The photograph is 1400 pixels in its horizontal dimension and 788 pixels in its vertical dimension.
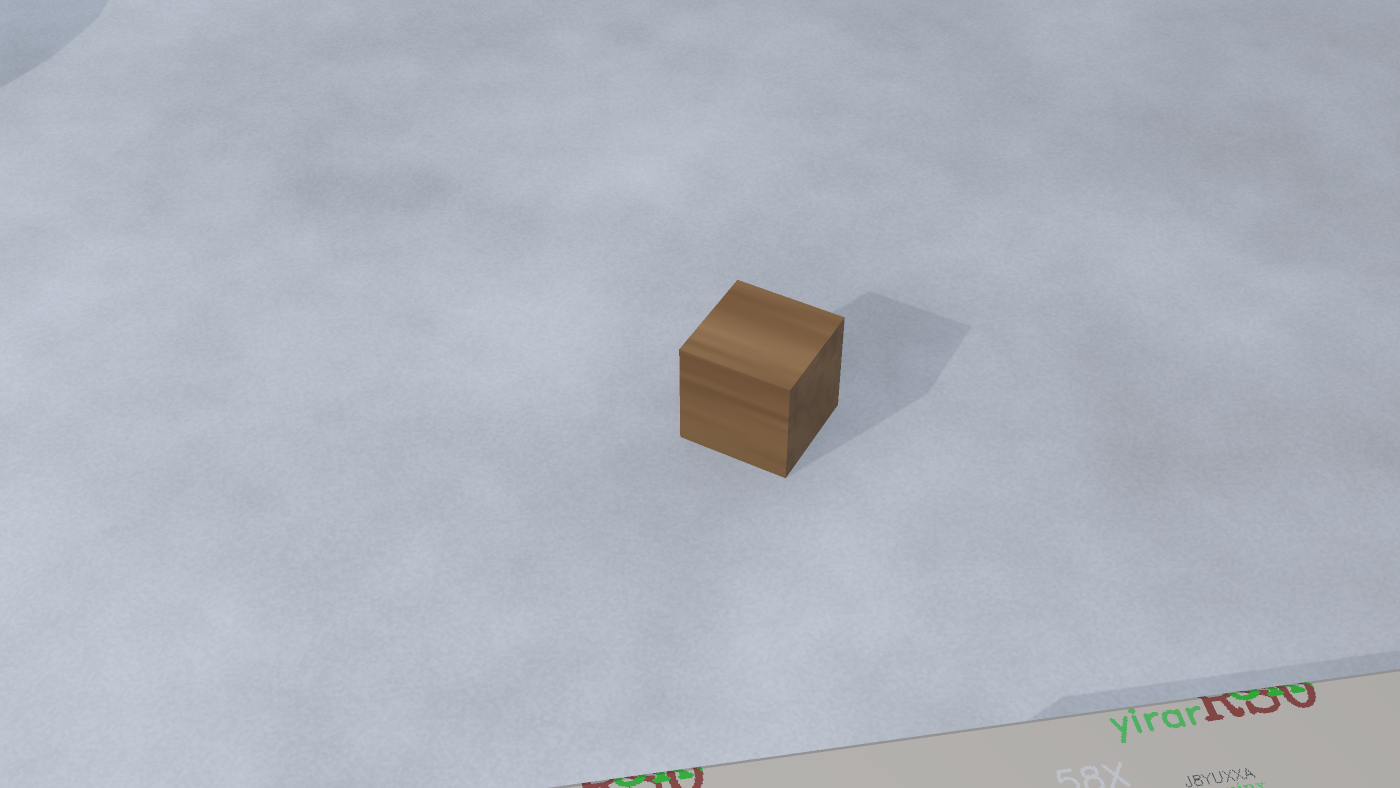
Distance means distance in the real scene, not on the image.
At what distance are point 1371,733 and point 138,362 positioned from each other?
24.6 cm

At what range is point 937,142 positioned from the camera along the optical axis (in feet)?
1.256

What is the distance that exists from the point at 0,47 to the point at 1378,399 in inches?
12.86

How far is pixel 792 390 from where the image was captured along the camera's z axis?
292 mm

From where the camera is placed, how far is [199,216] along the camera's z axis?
0.363 m

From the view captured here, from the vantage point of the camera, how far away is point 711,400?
30.3 cm

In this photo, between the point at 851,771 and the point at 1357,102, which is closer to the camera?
the point at 851,771

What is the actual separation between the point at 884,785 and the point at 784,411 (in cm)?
14.4

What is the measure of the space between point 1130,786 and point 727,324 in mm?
160

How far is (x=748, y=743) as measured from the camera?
265mm

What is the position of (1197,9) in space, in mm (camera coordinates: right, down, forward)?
(126, -97, 425)

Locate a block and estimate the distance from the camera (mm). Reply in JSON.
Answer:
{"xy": [760, 377], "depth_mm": 294}

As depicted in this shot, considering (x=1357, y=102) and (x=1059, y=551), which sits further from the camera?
(x=1357, y=102)

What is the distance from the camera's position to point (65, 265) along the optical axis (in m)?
0.351

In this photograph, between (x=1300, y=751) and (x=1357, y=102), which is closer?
(x=1300, y=751)

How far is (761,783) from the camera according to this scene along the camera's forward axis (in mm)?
155

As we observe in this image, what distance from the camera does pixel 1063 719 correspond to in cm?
16.1

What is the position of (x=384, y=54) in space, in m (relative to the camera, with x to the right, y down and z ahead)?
(-0.077, -0.083, 0.410)
